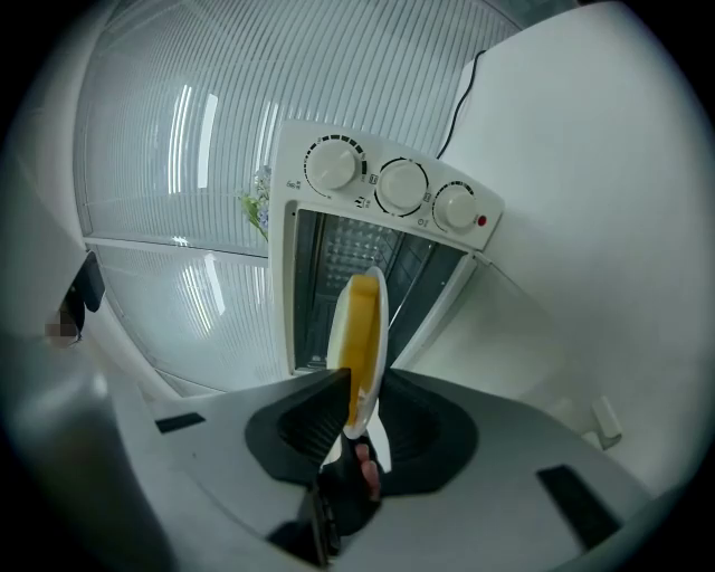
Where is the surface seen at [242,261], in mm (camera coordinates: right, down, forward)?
(-366, -75, 463)

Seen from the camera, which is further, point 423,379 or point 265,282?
point 265,282

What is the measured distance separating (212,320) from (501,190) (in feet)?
3.15

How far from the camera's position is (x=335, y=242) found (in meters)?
0.42

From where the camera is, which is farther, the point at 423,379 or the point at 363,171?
the point at 363,171

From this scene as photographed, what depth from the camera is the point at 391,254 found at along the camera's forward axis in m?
0.45

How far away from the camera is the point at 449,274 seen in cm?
24.3

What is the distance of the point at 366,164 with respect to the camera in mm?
128

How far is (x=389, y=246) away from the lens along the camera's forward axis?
1.450 feet

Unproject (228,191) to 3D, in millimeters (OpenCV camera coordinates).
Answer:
(-356, -256, 353)

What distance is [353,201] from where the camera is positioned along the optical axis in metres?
0.15

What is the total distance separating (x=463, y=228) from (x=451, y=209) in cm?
3.7

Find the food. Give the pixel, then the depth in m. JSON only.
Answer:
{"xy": [358, 335], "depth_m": 0.113}

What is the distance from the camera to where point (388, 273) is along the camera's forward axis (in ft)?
1.54

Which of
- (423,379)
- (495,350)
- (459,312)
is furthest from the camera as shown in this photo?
(459,312)

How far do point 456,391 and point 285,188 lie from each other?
0.19m

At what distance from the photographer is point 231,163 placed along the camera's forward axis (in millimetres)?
316

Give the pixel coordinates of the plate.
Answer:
(379,318)
